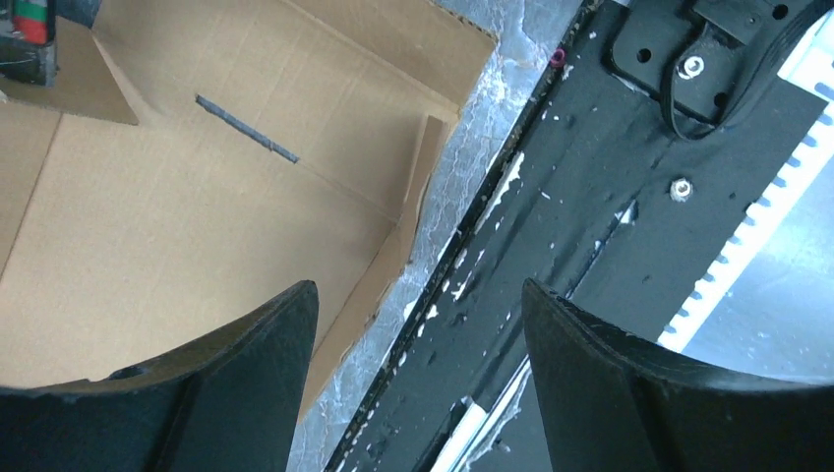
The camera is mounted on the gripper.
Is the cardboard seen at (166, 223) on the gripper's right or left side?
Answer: Left
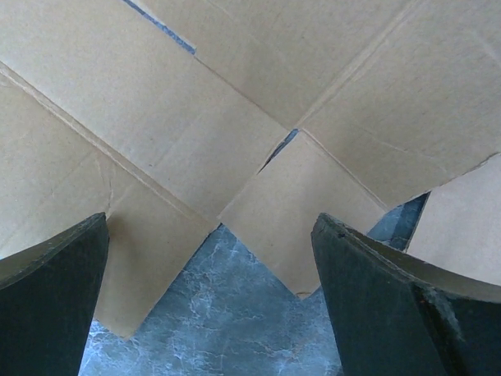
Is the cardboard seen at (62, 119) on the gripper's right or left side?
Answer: Left
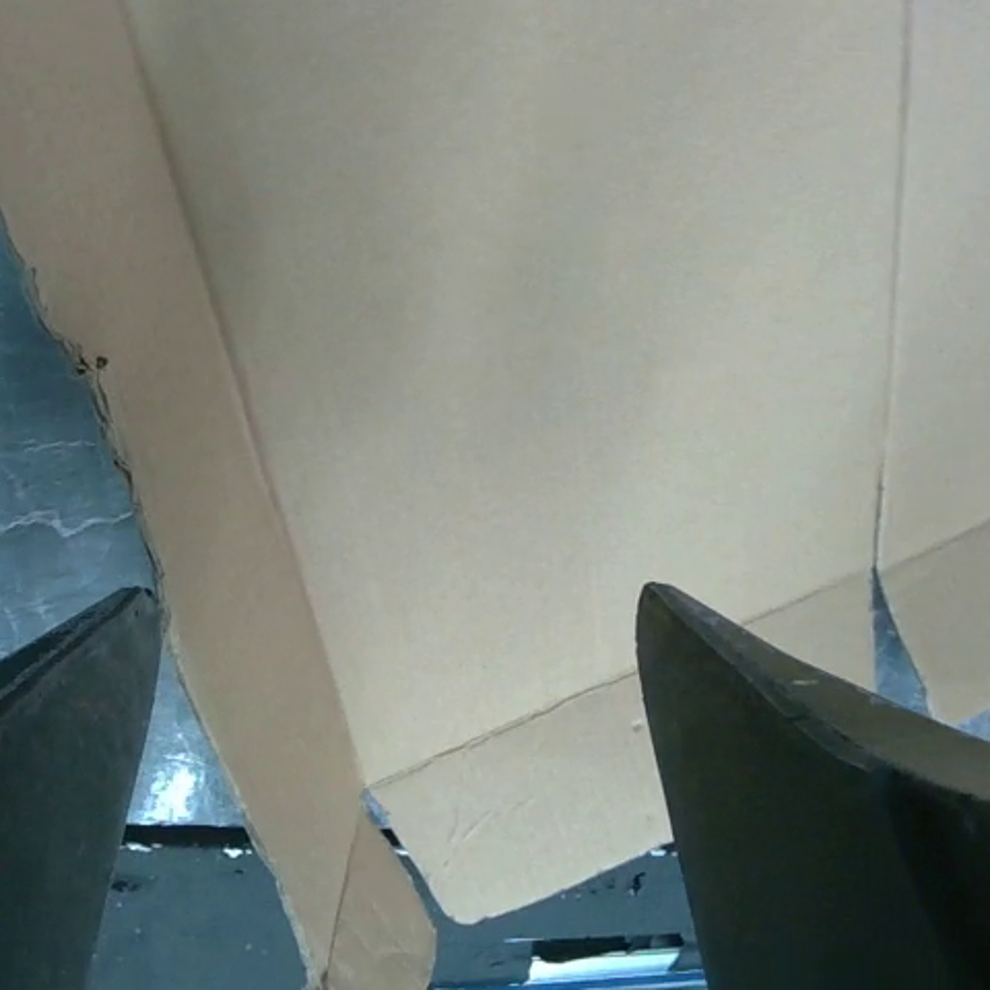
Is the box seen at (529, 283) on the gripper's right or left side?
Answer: Right
